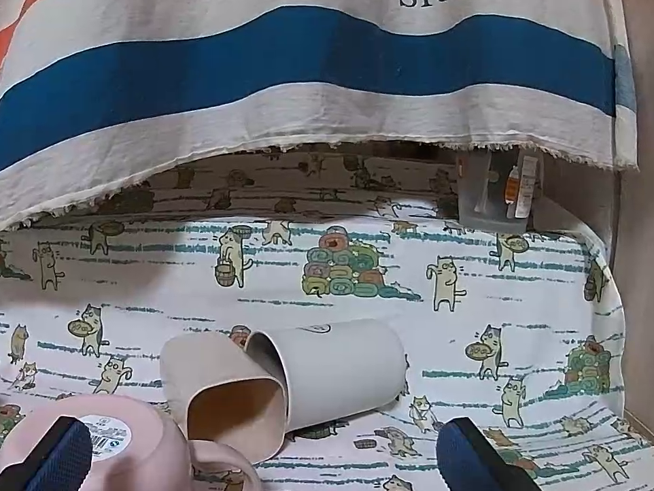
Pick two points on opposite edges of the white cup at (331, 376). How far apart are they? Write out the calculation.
Real size ≈ 7.2 cm
Endpoints: (318, 325), (342, 417)
Apparent size = √((342 − 318)² + (417 − 325)²) = 95 px
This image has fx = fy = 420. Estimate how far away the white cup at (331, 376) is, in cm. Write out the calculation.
Distance = focal length × real size / apparent size = 420 × 7.2 / 95 = 31.8 cm
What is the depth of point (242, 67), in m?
0.297
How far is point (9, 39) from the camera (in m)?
0.312
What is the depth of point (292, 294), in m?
0.378
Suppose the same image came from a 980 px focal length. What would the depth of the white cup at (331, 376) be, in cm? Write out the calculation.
Distance = focal length × real size / apparent size = 980 × 7.2 / 95 = 74.3 cm
